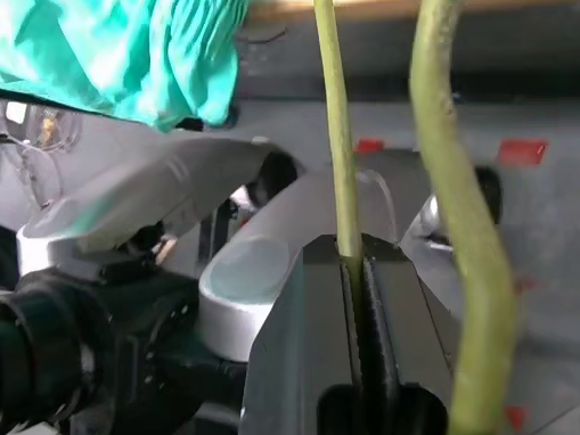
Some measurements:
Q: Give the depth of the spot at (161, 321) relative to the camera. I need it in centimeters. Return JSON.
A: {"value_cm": 27.9}
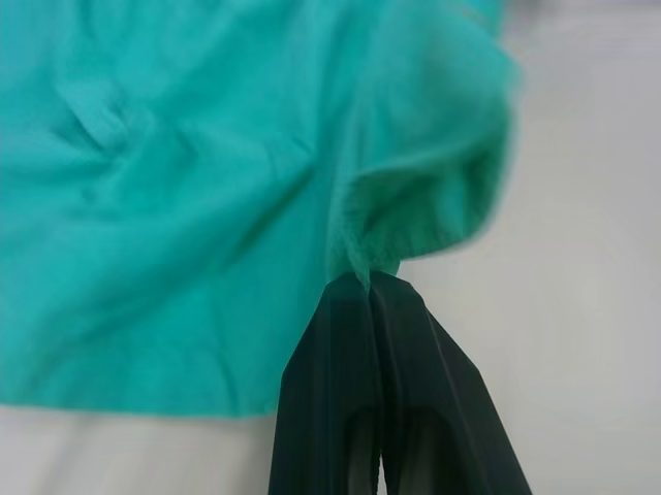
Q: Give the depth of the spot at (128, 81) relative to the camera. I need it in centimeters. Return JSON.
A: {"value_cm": 20.1}
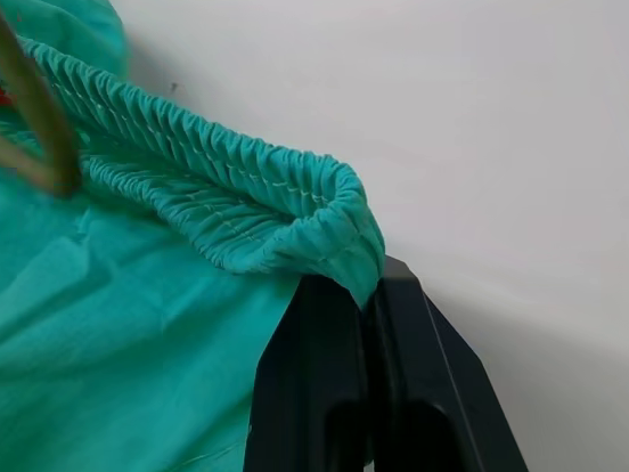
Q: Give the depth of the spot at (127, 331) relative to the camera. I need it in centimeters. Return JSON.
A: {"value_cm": 9.1}
